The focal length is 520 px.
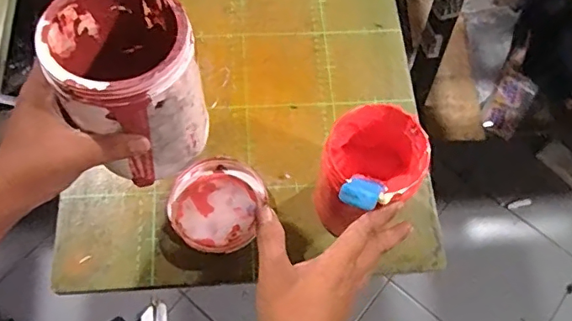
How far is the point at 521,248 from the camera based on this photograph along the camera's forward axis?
4.844 feet

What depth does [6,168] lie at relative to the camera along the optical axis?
36.3 centimetres

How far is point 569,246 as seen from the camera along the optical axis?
1.474m

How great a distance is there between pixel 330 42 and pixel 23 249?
1137 mm

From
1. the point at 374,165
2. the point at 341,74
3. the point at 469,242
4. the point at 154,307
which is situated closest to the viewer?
the point at 374,165

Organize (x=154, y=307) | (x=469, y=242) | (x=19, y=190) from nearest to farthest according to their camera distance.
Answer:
(x=19, y=190), (x=154, y=307), (x=469, y=242)

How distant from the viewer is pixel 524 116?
1335 mm

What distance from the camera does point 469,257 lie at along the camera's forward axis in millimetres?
1457

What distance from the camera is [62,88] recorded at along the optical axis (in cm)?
32.7

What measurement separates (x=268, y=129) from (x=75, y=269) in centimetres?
24.6

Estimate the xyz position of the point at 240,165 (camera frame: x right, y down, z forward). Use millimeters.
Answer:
(-48, 6, 560)

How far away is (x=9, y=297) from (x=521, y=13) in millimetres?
1539

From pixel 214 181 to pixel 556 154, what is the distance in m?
1.295

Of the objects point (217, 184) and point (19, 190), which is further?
point (217, 184)

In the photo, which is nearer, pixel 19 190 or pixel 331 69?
pixel 19 190

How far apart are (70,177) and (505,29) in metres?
1.319

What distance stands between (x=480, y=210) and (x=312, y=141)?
1.093m

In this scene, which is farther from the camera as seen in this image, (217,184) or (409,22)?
(409,22)

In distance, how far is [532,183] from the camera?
60.04 inches

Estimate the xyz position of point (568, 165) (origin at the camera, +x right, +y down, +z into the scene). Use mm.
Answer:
(822, 16, 1513)

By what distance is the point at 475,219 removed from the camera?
4.910 feet

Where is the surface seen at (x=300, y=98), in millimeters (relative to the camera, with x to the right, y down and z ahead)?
(17, -73, 615)

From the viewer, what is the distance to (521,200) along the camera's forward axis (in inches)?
59.80
